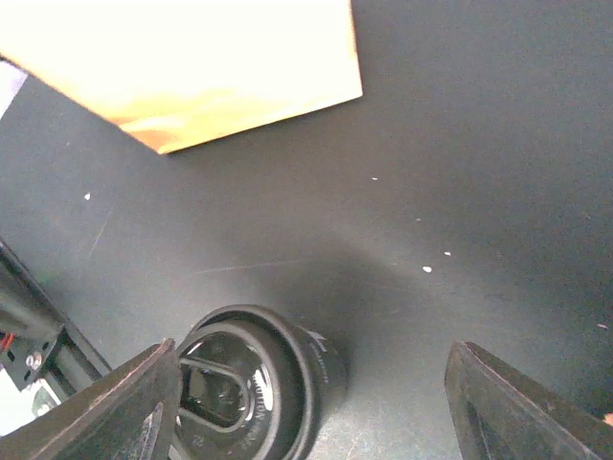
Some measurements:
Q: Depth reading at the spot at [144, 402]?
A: Estimated at 0.08 m.
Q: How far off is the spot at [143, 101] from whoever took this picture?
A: About 0.30 m from the camera.
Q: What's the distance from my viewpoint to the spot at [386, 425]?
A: Its depth is about 0.25 m.
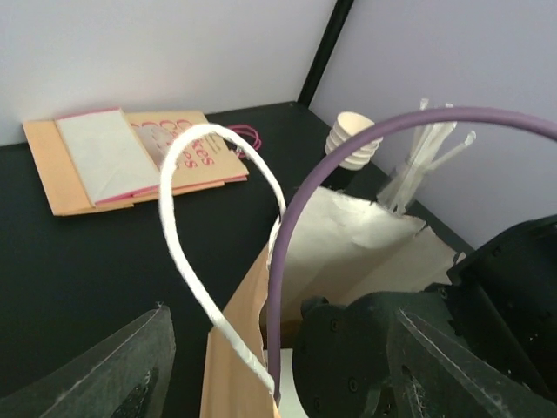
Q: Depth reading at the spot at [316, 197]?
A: Estimated at 0.26 m.
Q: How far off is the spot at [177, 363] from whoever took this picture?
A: About 0.39 m from the camera.
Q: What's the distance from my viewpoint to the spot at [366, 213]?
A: Its depth is about 0.27 m.
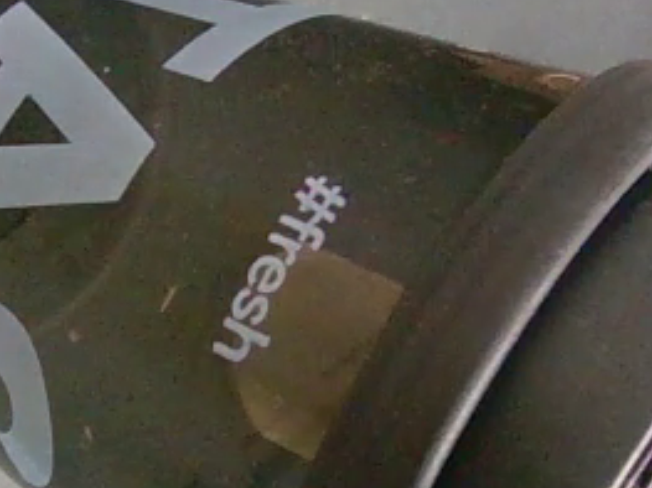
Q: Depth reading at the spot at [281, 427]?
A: Estimated at 0.09 m.
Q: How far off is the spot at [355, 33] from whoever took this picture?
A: About 0.11 m from the camera.
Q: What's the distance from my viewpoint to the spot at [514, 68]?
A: Its depth is about 0.10 m.
